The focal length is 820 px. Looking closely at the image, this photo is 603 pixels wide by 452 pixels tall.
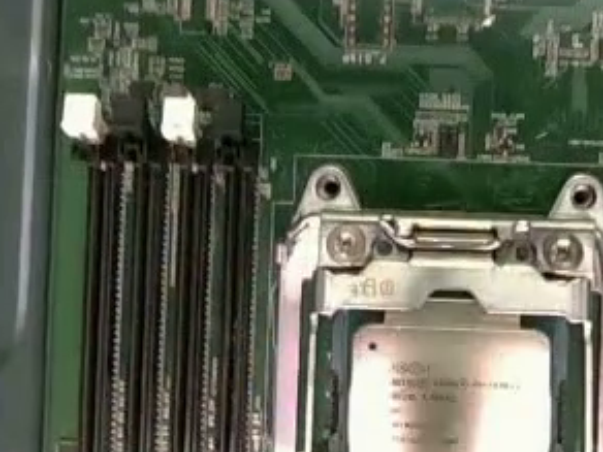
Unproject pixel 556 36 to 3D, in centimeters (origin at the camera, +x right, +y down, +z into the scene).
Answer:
(5.6, -4.2, 17.4)

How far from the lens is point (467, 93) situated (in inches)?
6.98

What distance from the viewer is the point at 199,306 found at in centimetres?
18.5

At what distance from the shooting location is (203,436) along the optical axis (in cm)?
18.6

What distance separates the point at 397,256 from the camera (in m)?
0.175

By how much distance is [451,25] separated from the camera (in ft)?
0.583

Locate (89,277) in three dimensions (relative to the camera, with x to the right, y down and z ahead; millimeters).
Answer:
(-46, 11, 187)

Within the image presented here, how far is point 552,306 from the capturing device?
168 millimetres

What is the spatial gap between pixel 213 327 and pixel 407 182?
53mm

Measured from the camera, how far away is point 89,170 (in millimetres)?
185

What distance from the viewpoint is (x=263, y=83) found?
0.184 metres

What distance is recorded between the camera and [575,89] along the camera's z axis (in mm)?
174

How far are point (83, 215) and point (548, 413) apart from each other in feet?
0.361

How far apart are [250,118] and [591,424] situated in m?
0.101

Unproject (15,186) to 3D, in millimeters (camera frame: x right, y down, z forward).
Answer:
(-60, -9, 181)

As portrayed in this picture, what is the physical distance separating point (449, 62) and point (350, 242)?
45mm

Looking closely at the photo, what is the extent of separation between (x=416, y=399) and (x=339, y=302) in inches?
1.02

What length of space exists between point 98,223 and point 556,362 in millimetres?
105
